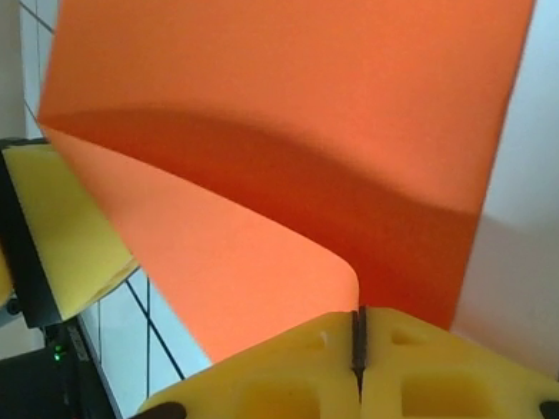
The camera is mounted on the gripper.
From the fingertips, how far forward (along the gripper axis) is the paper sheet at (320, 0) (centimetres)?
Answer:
About 4.6 centimetres.
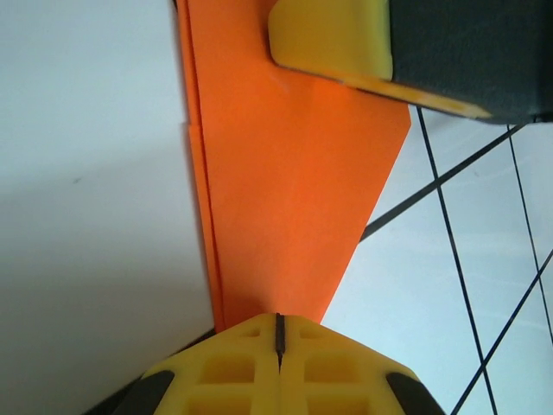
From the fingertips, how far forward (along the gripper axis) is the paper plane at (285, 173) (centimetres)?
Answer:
About 2.9 centimetres.
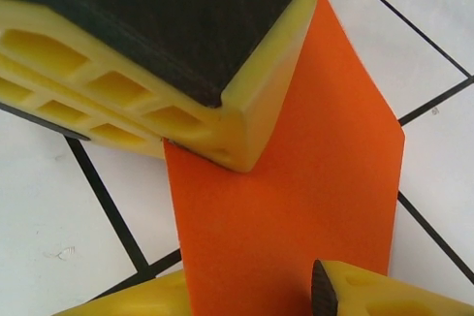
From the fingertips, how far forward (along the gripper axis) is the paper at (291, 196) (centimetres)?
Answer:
About 1.8 centimetres.
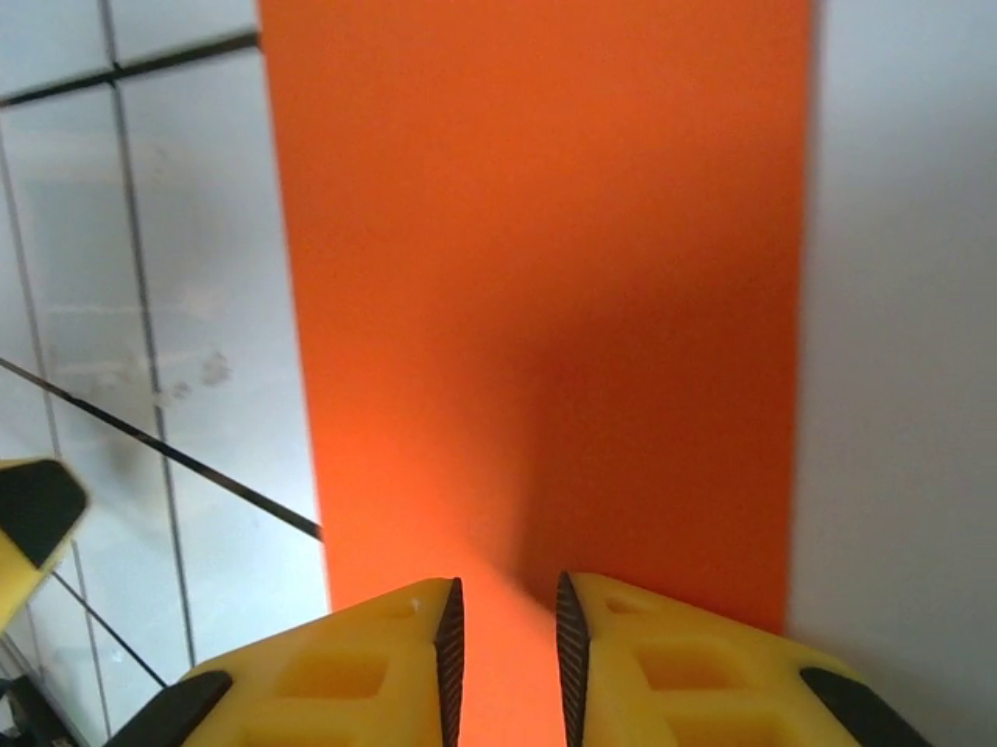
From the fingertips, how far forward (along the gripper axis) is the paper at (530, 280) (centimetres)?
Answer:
About 1.7 centimetres.
